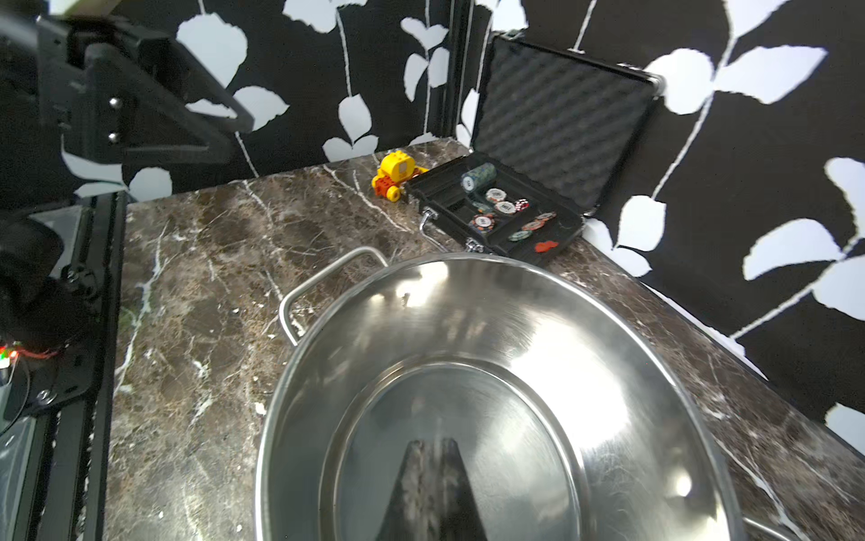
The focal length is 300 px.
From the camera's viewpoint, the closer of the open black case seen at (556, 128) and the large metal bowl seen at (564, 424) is the large metal bowl.
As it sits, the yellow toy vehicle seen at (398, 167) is 0.07 m tall.
